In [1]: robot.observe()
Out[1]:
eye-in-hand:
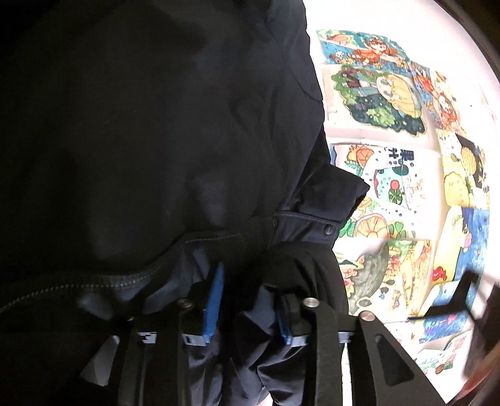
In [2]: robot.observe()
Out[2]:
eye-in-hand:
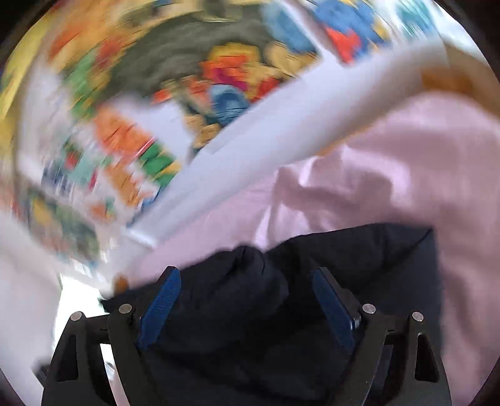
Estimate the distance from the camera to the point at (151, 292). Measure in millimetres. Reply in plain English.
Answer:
The camera depth at the point at (151, 292) is 77 mm.
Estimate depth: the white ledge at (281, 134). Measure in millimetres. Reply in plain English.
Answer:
The estimated depth of the white ledge at (281, 134) from the camera is 255 mm.
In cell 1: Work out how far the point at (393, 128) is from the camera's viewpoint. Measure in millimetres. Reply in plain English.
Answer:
The estimated depth of the point at (393, 128) from the camera is 375 mm.
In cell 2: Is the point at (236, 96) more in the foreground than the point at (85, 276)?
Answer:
Yes.
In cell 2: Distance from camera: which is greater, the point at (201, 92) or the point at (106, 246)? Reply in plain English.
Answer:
Of the point at (201, 92) and the point at (106, 246), the one with the larger depth is the point at (106, 246).
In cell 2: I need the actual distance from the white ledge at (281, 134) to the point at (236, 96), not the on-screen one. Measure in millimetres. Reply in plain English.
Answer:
The direct distance between the white ledge at (281, 134) and the point at (236, 96) works out to 86 mm.
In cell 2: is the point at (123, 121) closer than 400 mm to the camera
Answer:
Yes.
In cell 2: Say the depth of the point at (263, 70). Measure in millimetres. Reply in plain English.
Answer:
The z-distance from the camera to the point at (263, 70) is 181 mm.
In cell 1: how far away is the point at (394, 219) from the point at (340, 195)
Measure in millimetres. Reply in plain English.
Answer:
The actual distance between the point at (340, 195) and the point at (394, 219) is close to 292 mm.
